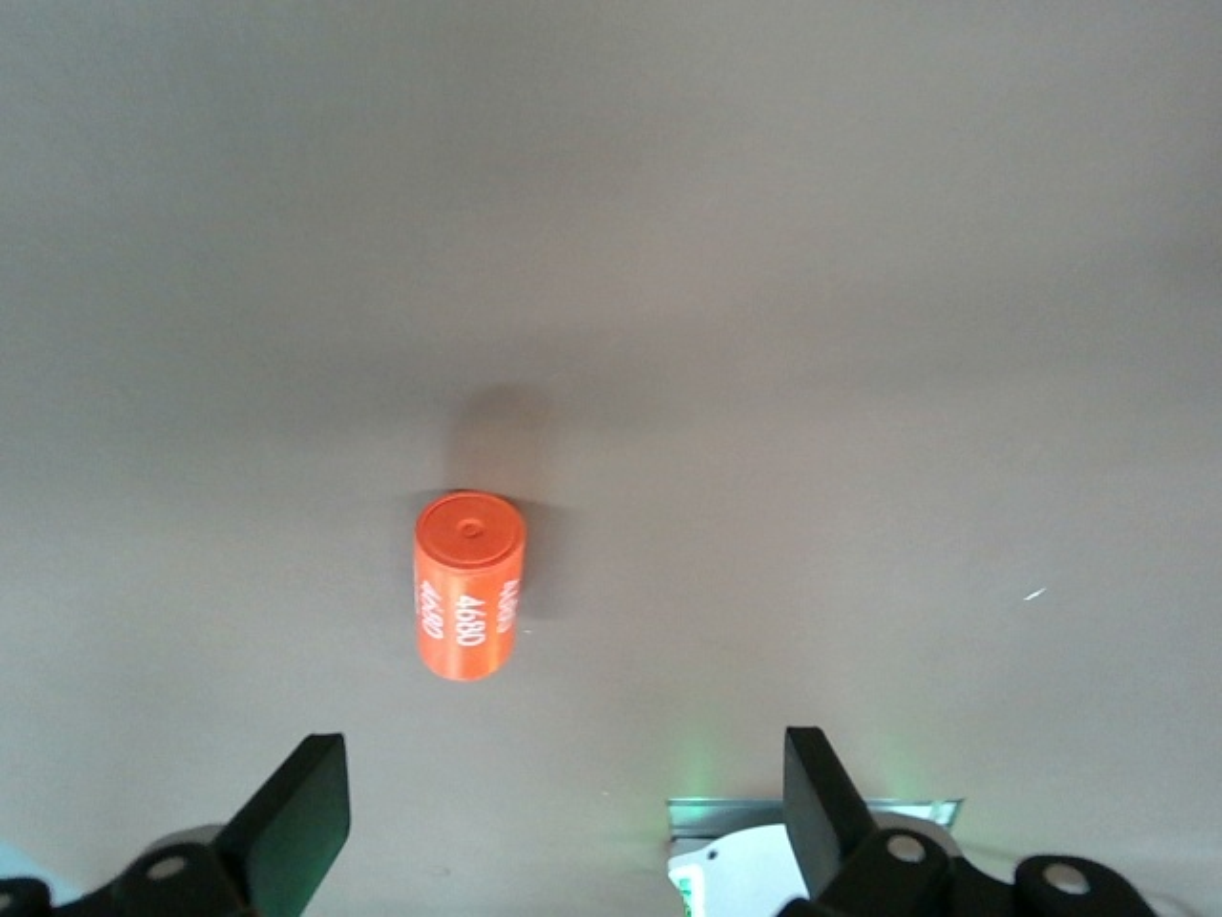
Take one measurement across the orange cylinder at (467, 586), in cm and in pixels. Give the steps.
Actual span: about 4.4 cm
Endpoints: (415, 586), (522, 586)
Apparent span = 522 - 415 = 107 px
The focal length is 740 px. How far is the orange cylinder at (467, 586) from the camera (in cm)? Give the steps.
Depth = focal length * actual span / apparent span = 740 * 4.4 / 107 = 30.4 cm
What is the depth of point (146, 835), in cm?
59.3
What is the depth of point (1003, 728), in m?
0.423
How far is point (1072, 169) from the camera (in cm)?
22.2
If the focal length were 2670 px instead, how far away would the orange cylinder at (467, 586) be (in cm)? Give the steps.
Depth = focal length * actual span / apparent span = 2670 * 4.4 / 107 = 109.8 cm
